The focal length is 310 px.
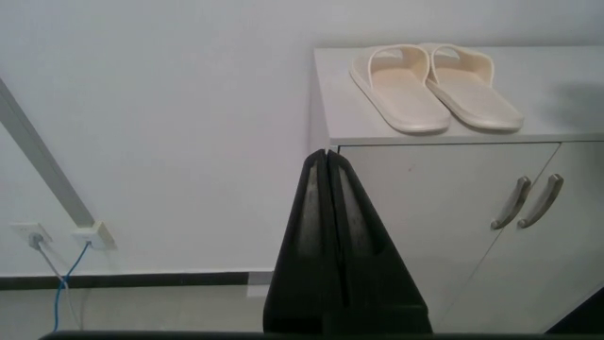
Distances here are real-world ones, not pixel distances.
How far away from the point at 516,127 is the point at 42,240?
1145 mm

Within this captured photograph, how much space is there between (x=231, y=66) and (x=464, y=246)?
0.526 meters

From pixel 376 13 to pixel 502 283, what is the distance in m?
0.563

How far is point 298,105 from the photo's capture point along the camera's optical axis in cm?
64.9

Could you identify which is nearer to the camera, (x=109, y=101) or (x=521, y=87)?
(x=521, y=87)

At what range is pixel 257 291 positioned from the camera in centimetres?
104.1

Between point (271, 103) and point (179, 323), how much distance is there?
747 mm

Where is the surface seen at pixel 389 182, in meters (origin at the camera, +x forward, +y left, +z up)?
(0.387, -0.113, -0.011)

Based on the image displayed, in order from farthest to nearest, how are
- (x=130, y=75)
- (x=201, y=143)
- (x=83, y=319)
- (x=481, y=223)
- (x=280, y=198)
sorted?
(x=83, y=319)
(x=280, y=198)
(x=201, y=143)
(x=130, y=75)
(x=481, y=223)

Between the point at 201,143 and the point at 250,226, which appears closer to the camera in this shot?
the point at 201,143

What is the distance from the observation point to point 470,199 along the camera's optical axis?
42.1cm

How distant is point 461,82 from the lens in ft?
1.368

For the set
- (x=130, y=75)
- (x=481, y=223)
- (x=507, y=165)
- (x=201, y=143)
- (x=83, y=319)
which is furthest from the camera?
(x=83, y=319)

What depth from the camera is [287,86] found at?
624 mm

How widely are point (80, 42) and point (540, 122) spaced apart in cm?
74.5

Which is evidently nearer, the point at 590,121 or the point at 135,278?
the point at 590,121

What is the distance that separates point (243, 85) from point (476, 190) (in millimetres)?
454

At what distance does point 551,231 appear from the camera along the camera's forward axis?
48.3 cm

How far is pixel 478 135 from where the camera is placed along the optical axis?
1.159ft

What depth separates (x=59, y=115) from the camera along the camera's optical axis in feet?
2.102

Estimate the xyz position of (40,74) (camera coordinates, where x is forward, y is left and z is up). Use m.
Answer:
(0.587, 0.499, 0.193)

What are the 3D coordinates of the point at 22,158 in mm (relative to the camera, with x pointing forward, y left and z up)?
(695, 632, 36)

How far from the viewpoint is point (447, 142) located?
0.355 metres
